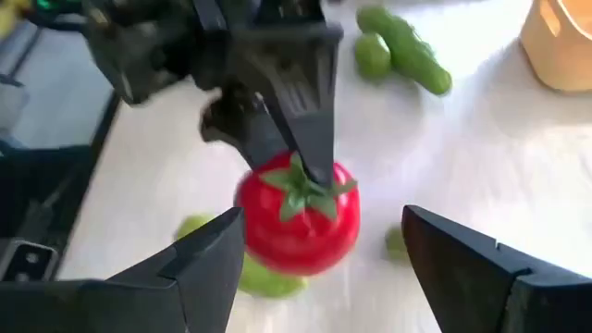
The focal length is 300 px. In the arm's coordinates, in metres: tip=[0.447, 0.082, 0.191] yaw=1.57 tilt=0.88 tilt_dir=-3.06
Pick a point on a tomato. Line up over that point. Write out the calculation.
Tomato: at (298, 217)
Where the gripper would land: (331, 244)
Gap right in the image ≈ -0.015 m
Gap up in the image ≈ 0.011 m
Image right, in the arm's axes = (cos(yaw), sin(yaw)) = (cos(1.57), sin(1.57)) = (0.001, 1.000)
Image up, in the arm's axes = (-sin(yaw), cos(yaw)) = (-1.000, 0.001)
Move = gap right · image right + gap up · image up = -0.015 · (0.001, 1.000) + 0.011 · (-1.000, 0.001) = (-0.011, -0.015) m
Target = tip + move = (0.447, 0.082) + (-0.011, -0.015) = (0.436, 0.067) m
Length of the move = √((-0.011)² + (-0.015)²) = 0.019 m
Lined up already (within 0.02 m)? 0.019 < 0.02, so yes
